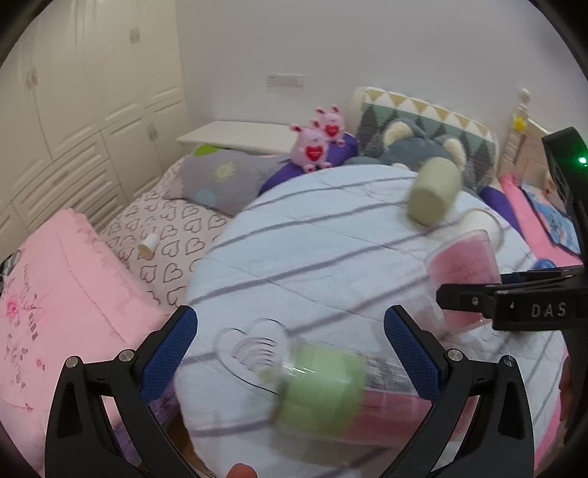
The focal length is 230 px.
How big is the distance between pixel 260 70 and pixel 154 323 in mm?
1418

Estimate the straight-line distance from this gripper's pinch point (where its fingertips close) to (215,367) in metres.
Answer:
0.096

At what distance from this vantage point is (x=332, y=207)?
11.98 inches

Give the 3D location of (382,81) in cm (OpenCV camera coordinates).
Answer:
(46.6, -79.6, 85.1)

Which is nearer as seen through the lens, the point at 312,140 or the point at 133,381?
the point at 133,381

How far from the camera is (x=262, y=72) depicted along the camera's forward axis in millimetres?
1105

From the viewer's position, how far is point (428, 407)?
84 millimetres

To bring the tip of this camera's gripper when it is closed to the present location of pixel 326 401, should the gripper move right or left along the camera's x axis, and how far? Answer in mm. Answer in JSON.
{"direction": "right", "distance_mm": 19}

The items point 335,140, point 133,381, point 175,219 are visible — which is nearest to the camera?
point 133,381

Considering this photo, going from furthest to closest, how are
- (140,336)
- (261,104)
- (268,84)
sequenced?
(261,104) > (268,84) > (140,336)

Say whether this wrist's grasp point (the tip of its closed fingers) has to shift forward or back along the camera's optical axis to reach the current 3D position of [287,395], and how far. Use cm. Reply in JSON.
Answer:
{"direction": "back", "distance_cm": 3.4}

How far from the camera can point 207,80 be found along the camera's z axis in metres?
1.283

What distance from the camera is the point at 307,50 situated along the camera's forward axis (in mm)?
898

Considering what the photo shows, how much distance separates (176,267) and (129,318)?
0.370 m

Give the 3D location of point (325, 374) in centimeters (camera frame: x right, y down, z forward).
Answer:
(1.9, 7.0, 10.3)

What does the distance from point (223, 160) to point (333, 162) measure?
0.556 meters

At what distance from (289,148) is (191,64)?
119.3 centimetres

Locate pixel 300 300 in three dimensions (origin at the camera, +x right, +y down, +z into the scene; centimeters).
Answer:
(1.0, 5.5, 20.6)

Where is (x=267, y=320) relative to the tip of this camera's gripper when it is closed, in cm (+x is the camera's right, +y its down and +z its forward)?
(-1.9, 3.4, 6.1)

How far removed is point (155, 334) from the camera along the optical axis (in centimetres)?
7.8

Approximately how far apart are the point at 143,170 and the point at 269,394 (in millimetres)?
1817

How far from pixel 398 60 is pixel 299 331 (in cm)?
120.6

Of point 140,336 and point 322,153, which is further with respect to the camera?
point 322,153

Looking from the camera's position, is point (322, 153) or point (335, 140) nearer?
point (322, 153)

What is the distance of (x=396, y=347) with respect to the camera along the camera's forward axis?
0.295ft

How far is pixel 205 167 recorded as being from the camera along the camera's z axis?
1.010m

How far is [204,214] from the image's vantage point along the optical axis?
0.971 m
